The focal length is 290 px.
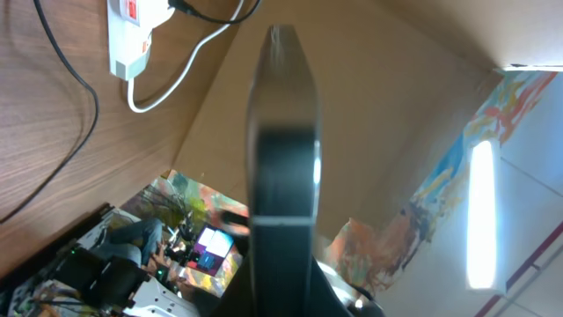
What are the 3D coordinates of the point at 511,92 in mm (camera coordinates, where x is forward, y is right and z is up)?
(2333, 1899, 551)

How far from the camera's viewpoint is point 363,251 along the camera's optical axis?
2.82 meters

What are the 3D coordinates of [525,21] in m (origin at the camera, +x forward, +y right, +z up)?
(0.543, 0.468, 0.265)

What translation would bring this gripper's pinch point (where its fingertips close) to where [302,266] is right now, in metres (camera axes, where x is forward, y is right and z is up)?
(-0.036, 0.005, 0.012)

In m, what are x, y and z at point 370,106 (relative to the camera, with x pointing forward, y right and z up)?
(0.893, 0.278, 0.167)

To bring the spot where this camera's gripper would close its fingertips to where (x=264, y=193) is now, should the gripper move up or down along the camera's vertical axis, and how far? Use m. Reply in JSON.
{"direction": "up", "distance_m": 0.028}

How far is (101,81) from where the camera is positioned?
14.90 inches

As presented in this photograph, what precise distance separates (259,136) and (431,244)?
10.731ft

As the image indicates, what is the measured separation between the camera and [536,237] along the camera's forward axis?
2323 mm

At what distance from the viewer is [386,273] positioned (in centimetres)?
292.6

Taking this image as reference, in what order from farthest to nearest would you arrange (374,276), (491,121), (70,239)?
1. (374,276)
2. (491,121)
3. (70,239)

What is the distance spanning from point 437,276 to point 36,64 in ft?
10.59

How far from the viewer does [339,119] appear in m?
0.91

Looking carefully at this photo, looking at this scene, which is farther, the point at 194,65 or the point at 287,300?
the point at 194,65

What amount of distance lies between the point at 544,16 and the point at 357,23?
423 mm

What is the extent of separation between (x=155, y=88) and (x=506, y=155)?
287.7 cm

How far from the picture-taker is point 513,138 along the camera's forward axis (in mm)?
2408

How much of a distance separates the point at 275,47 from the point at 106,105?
440 millimetres

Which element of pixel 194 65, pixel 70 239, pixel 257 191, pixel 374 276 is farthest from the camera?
pixel 374 276

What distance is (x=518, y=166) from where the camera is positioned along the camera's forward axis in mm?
2358

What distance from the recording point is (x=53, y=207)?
0.43 m

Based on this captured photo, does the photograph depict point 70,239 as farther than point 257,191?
Yes

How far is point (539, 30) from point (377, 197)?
0.62 meters

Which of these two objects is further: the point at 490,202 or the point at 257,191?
the point at 490,202

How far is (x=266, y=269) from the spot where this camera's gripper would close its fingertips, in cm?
3.8

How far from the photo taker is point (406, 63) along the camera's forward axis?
33.20 inches

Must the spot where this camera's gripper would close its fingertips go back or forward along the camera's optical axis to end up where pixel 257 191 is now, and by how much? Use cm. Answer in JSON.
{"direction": "back", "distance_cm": 4.4}
